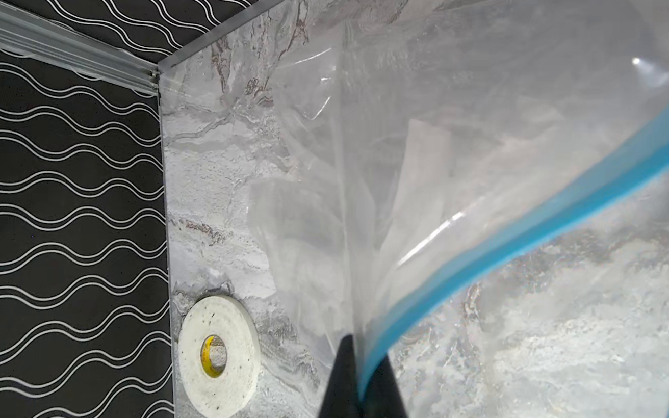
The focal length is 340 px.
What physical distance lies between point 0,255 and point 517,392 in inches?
20.46

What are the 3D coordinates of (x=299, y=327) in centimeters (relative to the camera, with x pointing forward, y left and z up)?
(37.9, 3.4, -11.2)

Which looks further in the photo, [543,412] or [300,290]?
[300,290]

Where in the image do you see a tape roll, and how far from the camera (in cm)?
(218,357), 43.3 cm

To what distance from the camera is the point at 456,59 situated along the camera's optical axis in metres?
0.295

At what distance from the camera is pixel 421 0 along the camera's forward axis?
0.315 meters

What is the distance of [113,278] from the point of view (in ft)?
1.628

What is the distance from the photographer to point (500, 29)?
0.903ft

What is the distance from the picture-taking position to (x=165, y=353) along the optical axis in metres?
0.540

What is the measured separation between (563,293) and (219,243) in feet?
1.203

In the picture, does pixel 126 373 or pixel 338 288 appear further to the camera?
pixel 126 373

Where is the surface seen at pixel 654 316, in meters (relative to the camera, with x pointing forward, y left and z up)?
(0.228, -0.223, -0.070)

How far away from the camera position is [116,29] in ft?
1.583

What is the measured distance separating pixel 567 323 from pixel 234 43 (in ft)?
1.513

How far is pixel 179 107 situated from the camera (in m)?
0.494

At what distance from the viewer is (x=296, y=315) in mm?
382

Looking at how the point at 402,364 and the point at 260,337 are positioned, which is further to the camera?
the point at 260,337

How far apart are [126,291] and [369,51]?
1.430ft
